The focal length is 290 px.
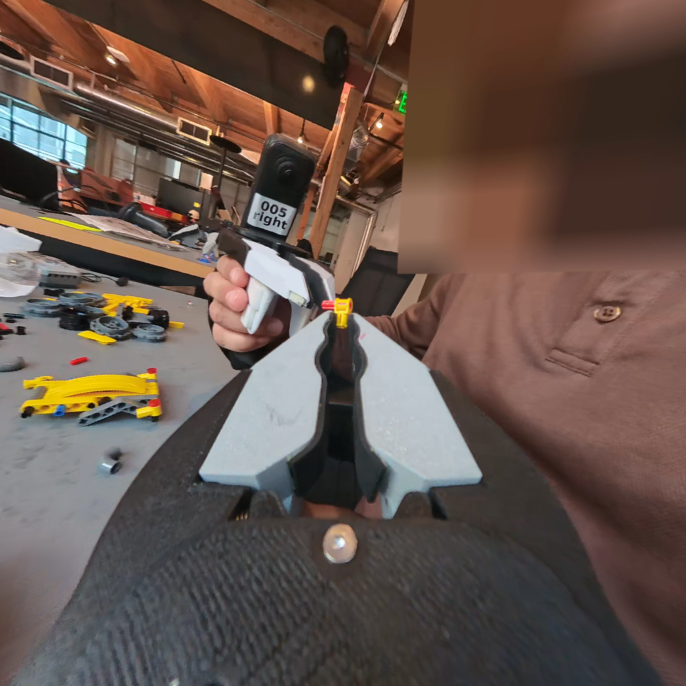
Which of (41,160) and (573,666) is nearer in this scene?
(573,666)

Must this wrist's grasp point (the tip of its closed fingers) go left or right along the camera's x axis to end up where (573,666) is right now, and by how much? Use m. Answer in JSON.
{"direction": "right", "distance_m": 0.031}

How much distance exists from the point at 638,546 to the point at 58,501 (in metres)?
0.277

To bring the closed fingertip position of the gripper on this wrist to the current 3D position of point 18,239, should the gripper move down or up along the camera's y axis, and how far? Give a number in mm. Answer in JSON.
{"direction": "up", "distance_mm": 140}

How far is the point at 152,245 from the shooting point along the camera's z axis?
2.374 feet

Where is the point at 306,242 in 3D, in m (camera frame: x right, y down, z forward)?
(-0.413, -1.135, 3.249)

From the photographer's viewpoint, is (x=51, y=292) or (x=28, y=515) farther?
(x=51, y=292)

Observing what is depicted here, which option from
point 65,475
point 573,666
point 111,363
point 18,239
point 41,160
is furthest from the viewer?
point 41,160

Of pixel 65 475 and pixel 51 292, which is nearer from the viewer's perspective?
pixel 65 475

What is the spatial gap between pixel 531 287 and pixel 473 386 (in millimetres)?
87

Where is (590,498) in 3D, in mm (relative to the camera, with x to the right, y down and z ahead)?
(116, 73, 134)

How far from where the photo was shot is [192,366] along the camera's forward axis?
0.351 metres

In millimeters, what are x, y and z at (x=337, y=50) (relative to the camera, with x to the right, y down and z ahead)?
(-60, -3001, 2950)

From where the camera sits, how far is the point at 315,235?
12.803 ft

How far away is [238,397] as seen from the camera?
85mm

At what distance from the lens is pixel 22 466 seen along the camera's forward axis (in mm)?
169

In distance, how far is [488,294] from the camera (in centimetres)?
25.2

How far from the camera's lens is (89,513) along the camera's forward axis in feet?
0.511

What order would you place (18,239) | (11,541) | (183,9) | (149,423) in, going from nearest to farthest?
(11,541), (149,423), (18,239), (183,9)

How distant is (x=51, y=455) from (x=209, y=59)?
4.732 meters

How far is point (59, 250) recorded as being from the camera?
2.041 feet

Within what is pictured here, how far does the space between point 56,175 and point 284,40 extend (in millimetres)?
3566

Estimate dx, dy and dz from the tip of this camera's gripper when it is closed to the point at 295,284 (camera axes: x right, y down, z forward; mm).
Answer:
(-27, -18, 14)

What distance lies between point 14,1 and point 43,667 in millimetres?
7212

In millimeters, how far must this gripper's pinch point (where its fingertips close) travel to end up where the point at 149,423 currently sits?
195

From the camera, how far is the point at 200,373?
0.342 m

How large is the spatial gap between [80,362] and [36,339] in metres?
0.069
